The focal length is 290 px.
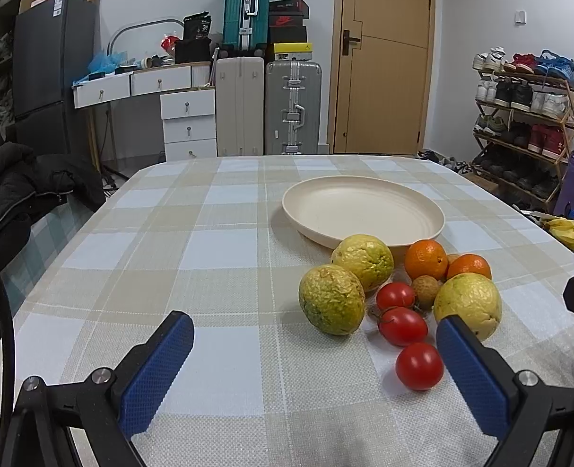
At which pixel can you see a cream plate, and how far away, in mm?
(364, 210), 439 mm

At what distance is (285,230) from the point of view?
1.299 ft

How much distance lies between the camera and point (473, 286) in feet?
0.62

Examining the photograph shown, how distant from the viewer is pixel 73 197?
815 mm

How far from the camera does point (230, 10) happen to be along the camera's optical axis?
1712mm

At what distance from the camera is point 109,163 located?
2502 millimetres

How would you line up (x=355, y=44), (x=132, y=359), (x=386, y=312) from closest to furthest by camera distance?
1. (x=132, y=359)
2. (x=386, y=312)
3. (x=355, y=44)

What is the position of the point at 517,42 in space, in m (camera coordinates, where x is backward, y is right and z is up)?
(-1.482, 1.938, 1.665)

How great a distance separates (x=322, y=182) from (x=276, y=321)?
299mm

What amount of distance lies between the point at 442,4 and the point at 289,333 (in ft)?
12.81

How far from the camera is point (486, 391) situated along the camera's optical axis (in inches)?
2.37

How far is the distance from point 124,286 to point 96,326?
0.06m

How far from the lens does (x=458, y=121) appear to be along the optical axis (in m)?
2.55

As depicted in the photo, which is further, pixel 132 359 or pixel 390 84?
pixel 390 84

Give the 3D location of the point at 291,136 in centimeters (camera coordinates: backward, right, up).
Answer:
(-220.4, 2.3, 76.7)

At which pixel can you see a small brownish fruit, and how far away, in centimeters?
[425, 288], 24.7 centimeters

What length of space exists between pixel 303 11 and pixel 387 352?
253.6 cm

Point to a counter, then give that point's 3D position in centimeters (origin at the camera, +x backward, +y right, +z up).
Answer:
(226, 240), at (-37.0, -7.8, -0.9)

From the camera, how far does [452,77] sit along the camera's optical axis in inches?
97.97

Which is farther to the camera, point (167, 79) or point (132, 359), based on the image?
point (167, 79)
